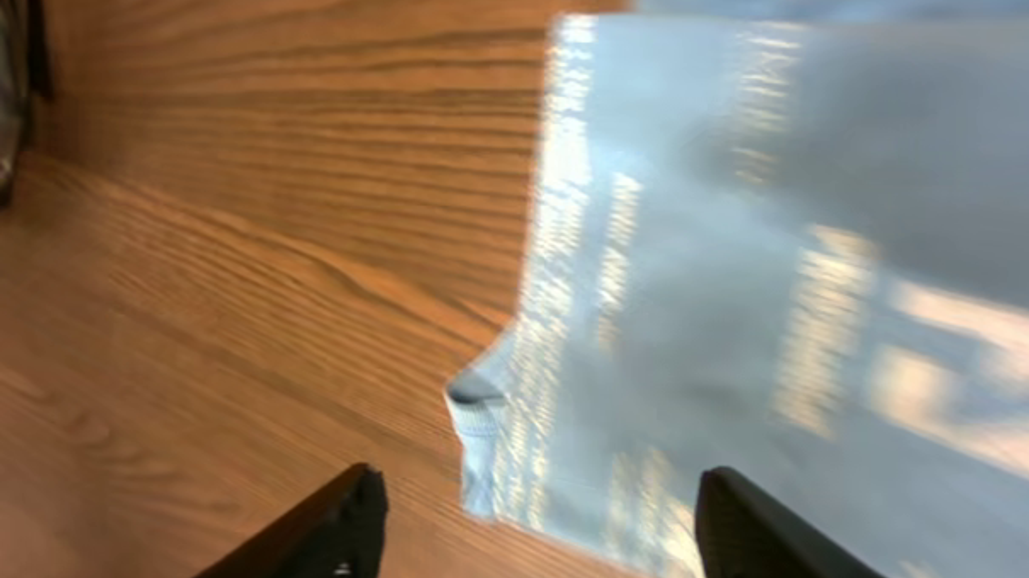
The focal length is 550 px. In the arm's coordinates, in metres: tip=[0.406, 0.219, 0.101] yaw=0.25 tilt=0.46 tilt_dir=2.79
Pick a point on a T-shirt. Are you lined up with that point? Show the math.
T-shirt: pixel (803, 320)
Spot straight below the gripper: (658, 340)
Gap right in the image ≈ 0.045 m
Gap up in the image ≈ 0.011 m
Image right, in the arm's axes = (cos(yaw), sin(yaw)) = (cos(0.25), sin(0.25)) = (0.969, 0.247)
Image up, in the arm's axes = (-sin(yaw), cos(yaw)) = (-0.247, 0.969)
Move = gap right * image right + gap up * image up = 0.045 * (0.969, 0.247) + 0.011 * (-0.247, 0.969) = (0.041, 0.022) m
New position = tip + move = (0.406, 0.219) + (0.041, 0.022) = (0.447, 0.241) m
Length of the move = sqrt(0.041^2 + 0.022^2) = 0.047 m
Lined up (within 0.02 m)? 0.047 >= 0.02, so no
